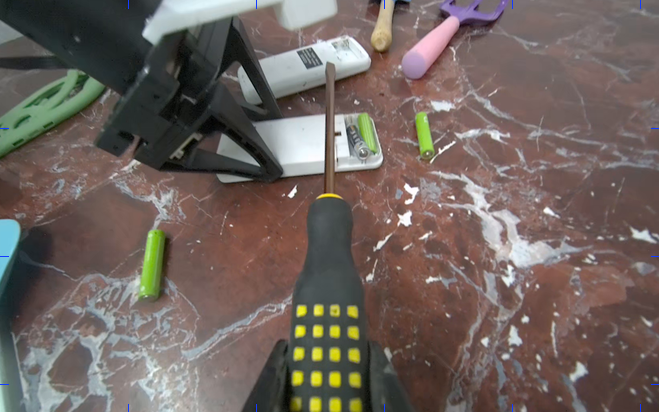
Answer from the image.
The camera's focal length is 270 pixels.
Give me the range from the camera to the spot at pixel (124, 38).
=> 0.124 m
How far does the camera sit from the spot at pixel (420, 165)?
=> 0.212 m
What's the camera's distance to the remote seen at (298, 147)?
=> 0.205 m
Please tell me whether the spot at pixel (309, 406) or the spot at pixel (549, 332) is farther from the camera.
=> the spot at pixel (549, 332)
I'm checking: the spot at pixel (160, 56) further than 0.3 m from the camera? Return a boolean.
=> false
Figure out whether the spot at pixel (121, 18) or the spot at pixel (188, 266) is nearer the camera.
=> the spot at pixel (121, 18)
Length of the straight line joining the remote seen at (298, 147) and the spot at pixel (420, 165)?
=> 0.096 m
